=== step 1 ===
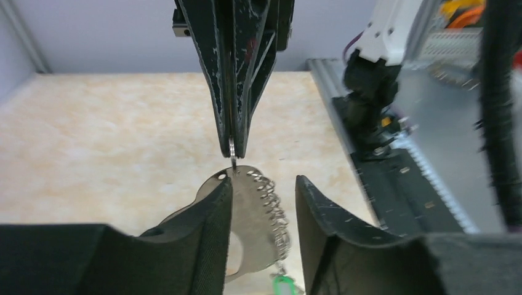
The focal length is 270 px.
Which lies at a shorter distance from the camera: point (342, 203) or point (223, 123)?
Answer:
point (223, 123)
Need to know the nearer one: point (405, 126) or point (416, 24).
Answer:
point (405, 126)
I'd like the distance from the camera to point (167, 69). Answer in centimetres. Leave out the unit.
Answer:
74.4
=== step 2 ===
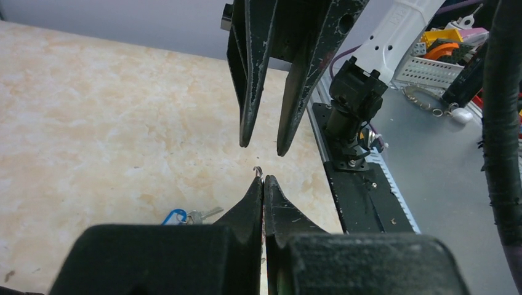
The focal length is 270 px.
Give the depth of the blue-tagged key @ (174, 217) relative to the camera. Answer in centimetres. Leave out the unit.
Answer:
34.2
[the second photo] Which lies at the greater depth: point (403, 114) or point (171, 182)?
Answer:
point (403, 114)
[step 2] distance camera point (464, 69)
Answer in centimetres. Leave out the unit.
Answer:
75.1
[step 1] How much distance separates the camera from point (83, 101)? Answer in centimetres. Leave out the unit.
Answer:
58.3
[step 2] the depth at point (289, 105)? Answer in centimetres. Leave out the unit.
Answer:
15.7
